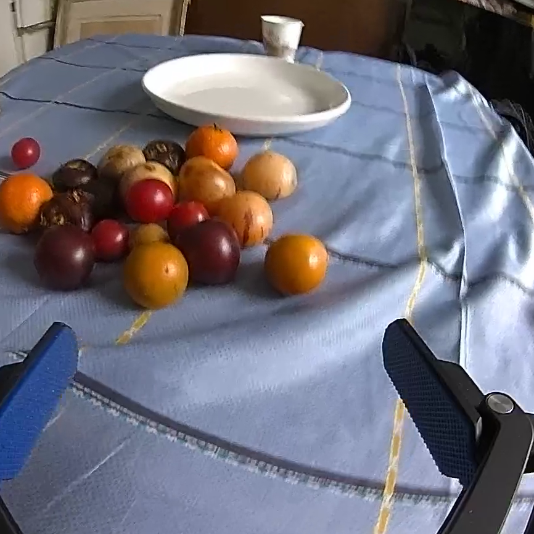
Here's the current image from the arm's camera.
Prompt: Were both items moved onto the same ray from the camera without changing their distances, which would be the occluder, the paper cup or the orange fruit at <296, 264>?
A) the orange fruit
B) the paper cup
Response: A)

Prompt: Pulled directly away from the camera, would the paper cup lead the way ahead of the orange fruit at <296, 264>?
A) no
B) yes
Response: B)

